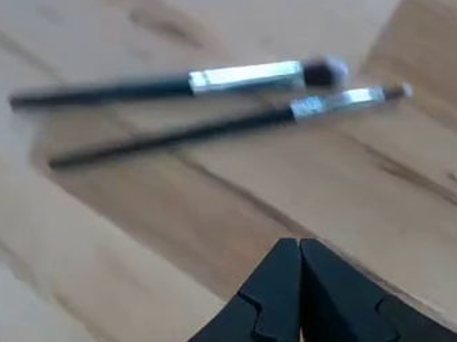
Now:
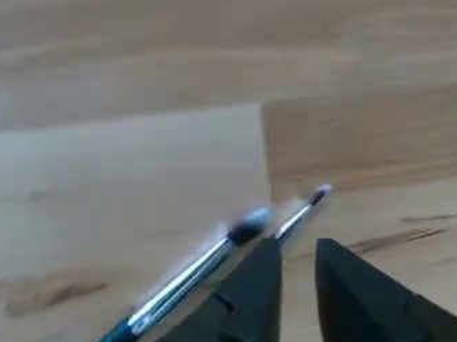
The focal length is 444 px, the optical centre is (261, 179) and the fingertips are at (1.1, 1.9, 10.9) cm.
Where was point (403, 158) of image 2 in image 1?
out of view
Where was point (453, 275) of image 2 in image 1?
out of view
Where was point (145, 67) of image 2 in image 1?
out of view
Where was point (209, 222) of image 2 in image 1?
[297, 49]
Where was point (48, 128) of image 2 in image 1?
out of view
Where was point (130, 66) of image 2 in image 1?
out of view
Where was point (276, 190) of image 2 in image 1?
[367, 65]
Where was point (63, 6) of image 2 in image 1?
out of view
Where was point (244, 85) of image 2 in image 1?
out of view
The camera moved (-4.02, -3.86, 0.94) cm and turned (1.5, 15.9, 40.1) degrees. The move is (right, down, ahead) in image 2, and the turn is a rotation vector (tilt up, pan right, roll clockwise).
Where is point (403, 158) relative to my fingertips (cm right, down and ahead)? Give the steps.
In image 1: out of view, so can't triangulate
Depth by eye: about 14.9 cm
Right of the camera = (x - centre x) * depth / focal length = (403 - 261) * 14.9 / 444 = 4.8 cm
Down from the camera = (y - centre y) * depth / focal length = (158 - 179) * 14.9 / 444 = -0.7 cm
Offset = (right, down, depth) - fingertips = (4.8, -0.7, 14.9) - (1.1, 1.9, 10.9) = (3.7, -2.6, 4.0) cm
Would closing now pinch that exact spot? no
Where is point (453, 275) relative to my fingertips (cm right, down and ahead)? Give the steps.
In image 1: out of view, so can't triangulate
Depth by eye: about 16.0 cm
Right of the camera = (x - centre x) * depth / focal length = (453 - 261) * 16.0 / 444 = 6.9 cm
Down from the camera = (y - centre y) * depth / focal length = (275 - 179) * 16.0 / 444 = 3.5 cm
Offset = (right, down, depth) - fingertips = (6.9, 3.5, 16.0) - (1.1, 1.9, 10.9) = (5.8, 1.6, 5.1) cm
Would closing now pinch that exact spot? no
